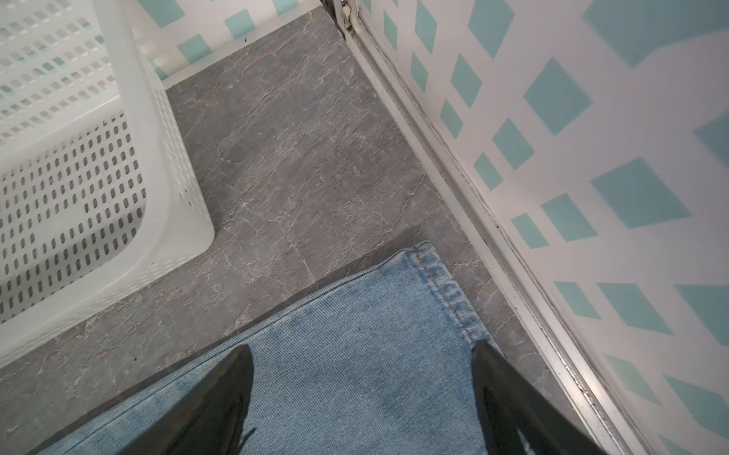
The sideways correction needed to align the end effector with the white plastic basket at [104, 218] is 25 centimeters left.
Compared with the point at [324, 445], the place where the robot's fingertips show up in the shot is higher.
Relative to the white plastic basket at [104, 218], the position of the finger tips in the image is lower.
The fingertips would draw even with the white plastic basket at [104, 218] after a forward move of 16 centimeters.
